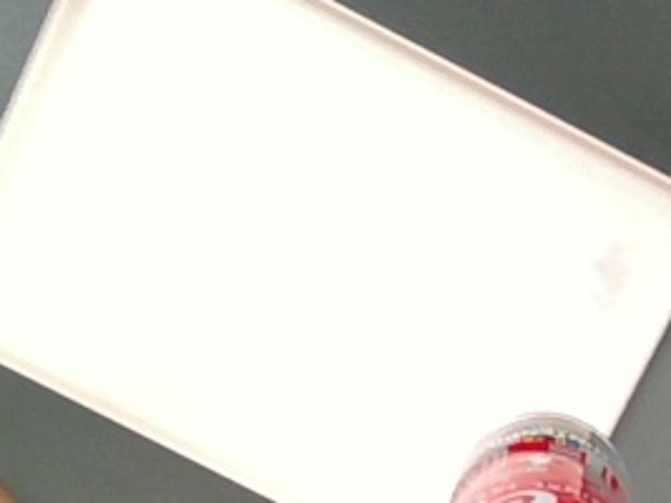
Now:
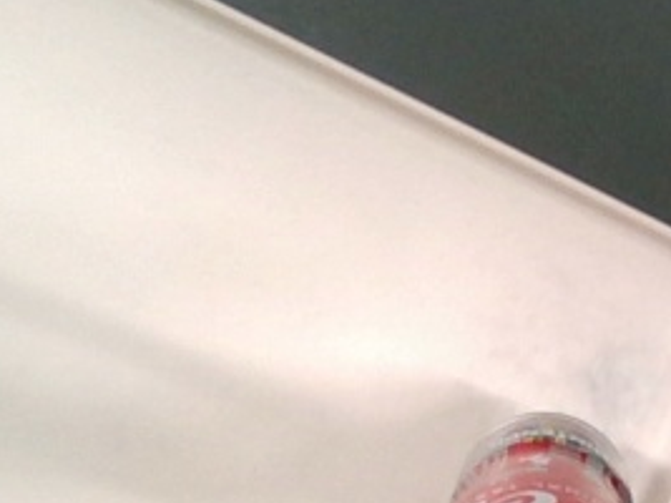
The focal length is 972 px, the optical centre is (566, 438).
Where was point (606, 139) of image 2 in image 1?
[619, 126]
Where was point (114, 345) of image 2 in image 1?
[312, 244]
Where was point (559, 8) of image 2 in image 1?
[592, 47]
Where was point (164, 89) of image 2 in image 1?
[354, 89]
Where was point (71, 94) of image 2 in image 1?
[298, 91]
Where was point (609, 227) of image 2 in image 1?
[620, 180]
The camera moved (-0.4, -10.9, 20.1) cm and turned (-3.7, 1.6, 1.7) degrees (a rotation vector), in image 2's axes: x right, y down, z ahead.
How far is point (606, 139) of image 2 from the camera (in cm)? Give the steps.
Same point in image 1: (619, 126)
Lens distortion: small
With the camera's turn undone = (619, 126) rotated by (3.7, -1.6, -1.7) degrees = (582, 54)
Shift in y = 54 - 139 = -85 px
Pixels from centre = 54 - 438 = -384 px
Depth = (focal length * move down - pixels from centre * move ahead) / shift = (972 * (-10.9) - (-384) * 20.1) / (-85) = (-10594.8 - (-7718.4)) / (-85) = -2876.4 / (-85) = 33.8 cm
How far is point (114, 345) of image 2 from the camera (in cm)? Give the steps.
Same point in image 1: (312, 244)
Lens distortion: small
With the camera's turn undone = (312, 244) rotated by (3.7, -1.6, -1.7) degrees = (272, 184)
Shift in y = 184 - 345 = -161 px
Pixels from centre = 184 - 438 = -254 px
Depth = (focal length * move down - pixels from centre * move ahead) / shift = (972 * (-10.9) - (-254) * 20.1) / (-161) = (-10594.8 - (-5105.4)) / (-161) = -5489.4 / (-161) = 34.1 cm
